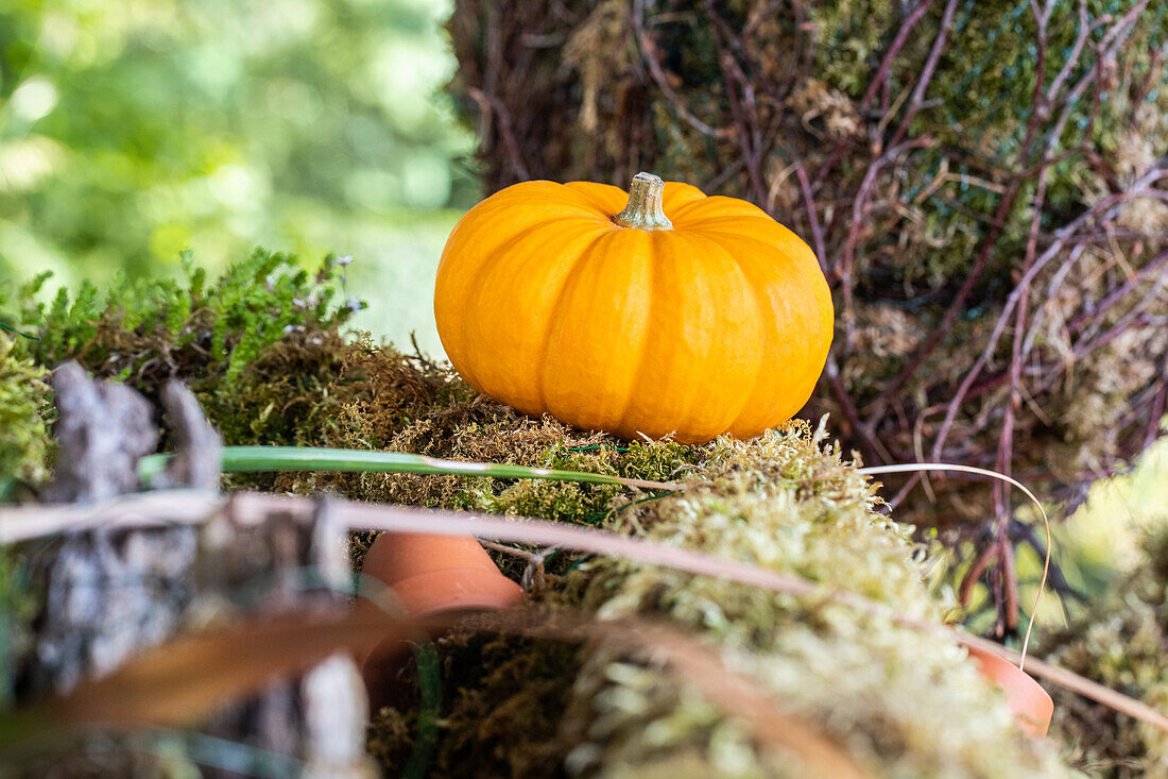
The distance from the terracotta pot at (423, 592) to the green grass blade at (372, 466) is 1.1 inches.
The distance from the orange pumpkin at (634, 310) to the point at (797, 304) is 1.7 inches.
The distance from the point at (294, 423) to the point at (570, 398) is 3.9 inches.
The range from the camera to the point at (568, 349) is 10.4 inches.
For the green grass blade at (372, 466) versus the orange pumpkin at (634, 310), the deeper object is the orange pumpkin.
